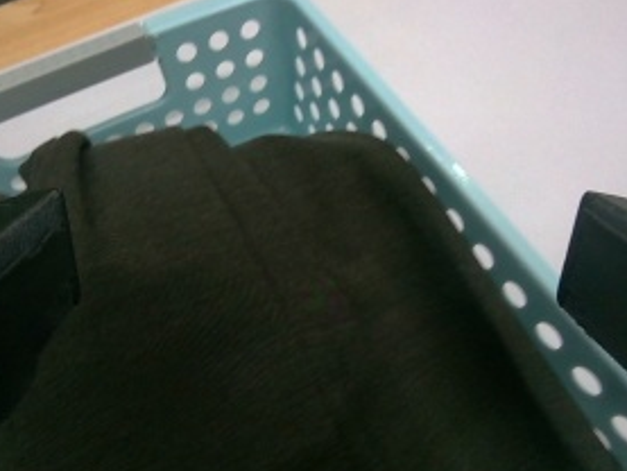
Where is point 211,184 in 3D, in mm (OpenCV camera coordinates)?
(-38, -19, 180)

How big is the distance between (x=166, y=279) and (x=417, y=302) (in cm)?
8.4

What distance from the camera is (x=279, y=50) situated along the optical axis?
230 millimetres

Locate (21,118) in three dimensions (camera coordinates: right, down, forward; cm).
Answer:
(-17.4, -7.0, 27.8)

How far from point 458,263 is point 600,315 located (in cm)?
7.7

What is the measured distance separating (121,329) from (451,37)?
272mm

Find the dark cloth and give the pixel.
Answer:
[254,336]

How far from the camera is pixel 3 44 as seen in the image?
1.106 feet

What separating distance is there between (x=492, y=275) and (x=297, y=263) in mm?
63

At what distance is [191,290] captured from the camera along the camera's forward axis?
15.7 cm

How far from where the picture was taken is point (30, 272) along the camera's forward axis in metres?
0.073

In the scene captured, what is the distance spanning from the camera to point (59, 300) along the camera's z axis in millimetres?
82

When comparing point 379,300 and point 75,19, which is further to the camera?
point 75,19

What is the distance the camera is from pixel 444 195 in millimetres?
169

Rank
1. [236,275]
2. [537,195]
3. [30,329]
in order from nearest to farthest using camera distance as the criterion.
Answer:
1. [30,329]
2. [236,275]
3. [537,195]

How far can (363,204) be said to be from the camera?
18.0 centimetres

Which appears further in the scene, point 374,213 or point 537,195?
point 537,195

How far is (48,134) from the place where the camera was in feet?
0.893

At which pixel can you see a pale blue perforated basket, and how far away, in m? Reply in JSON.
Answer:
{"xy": [481, 254], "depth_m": 0.164}
